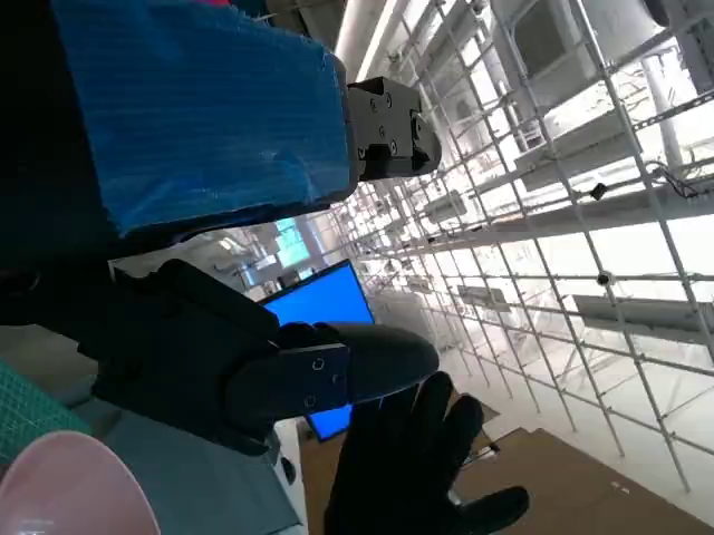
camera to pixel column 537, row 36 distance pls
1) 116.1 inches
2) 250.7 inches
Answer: 1) 116.1 inches
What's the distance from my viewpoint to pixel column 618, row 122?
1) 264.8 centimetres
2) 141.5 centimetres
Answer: 1) 264.8 centimetres
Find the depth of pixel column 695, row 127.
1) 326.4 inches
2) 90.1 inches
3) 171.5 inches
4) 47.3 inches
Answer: 2) 90.1 inches
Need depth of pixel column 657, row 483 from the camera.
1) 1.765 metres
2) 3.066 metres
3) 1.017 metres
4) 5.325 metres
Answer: 2) 3.066 metres
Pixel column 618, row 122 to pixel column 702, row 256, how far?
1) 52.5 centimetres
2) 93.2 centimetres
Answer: 2) 93.2 centimetres
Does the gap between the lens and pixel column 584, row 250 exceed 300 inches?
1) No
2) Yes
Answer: 1) No
